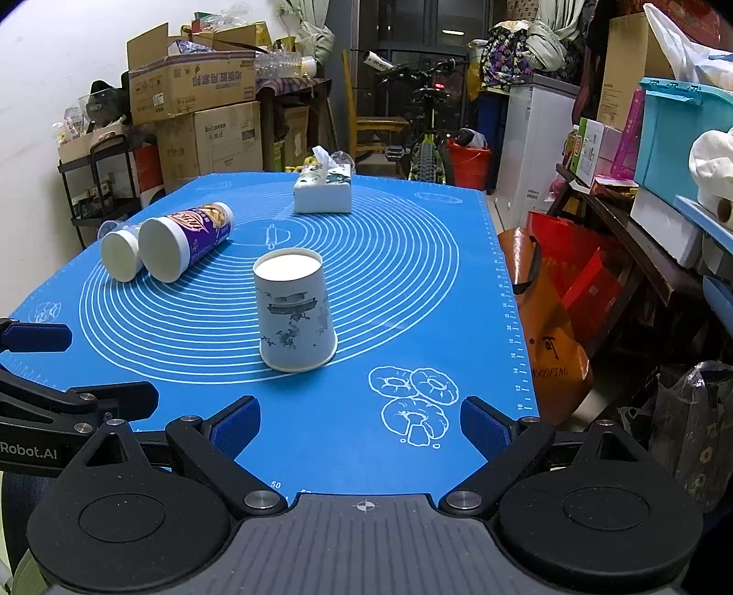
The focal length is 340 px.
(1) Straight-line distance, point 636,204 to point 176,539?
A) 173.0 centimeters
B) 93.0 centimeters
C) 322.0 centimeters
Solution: B)
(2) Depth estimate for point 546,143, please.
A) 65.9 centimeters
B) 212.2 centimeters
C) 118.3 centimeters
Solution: C)
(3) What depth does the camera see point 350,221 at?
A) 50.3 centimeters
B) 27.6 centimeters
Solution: A)
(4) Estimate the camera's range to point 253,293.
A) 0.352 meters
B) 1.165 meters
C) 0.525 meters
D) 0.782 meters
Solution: A)
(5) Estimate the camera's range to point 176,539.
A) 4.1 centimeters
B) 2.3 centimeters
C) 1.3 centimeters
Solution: A)
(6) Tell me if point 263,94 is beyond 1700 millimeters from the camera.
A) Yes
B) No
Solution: B)
